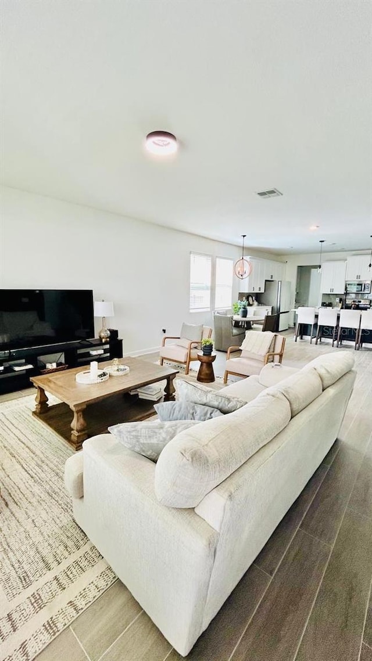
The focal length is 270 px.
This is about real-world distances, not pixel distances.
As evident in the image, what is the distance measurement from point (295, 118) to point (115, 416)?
302cm

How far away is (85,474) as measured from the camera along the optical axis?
4.52 feet

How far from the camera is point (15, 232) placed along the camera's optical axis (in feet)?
12.5

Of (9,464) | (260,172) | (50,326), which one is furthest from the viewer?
(50,326)

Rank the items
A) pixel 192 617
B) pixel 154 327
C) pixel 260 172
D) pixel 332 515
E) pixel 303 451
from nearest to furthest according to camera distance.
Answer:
pixel 192 617
pixel 303 451
pixel 332 515
pixel 260 172
pixel 154 327

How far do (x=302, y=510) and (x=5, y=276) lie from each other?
4299 millimetres

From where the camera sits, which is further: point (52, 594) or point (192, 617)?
point (52, 594)

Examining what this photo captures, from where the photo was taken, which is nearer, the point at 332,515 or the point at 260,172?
the point at 332,515

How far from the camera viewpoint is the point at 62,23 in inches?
54.8

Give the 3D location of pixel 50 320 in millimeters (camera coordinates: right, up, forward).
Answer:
(-2008, 151, 4051)

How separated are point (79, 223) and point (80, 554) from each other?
4.38 metres

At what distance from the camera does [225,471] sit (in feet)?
3.17

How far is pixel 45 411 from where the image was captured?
296 cm

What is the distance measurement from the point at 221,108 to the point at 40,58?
118 cm

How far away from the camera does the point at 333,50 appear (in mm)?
1486

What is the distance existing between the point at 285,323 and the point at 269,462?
361 inches

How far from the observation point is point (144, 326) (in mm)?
5770

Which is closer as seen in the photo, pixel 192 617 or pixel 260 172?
pixel 192 617

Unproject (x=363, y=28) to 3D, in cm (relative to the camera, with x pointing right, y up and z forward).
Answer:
(88, 150, 136)

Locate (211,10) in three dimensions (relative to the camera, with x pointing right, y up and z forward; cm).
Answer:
(12, 152, 130)

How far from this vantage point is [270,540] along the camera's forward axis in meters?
1.58

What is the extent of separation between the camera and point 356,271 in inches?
335

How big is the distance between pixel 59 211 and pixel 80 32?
313 cm
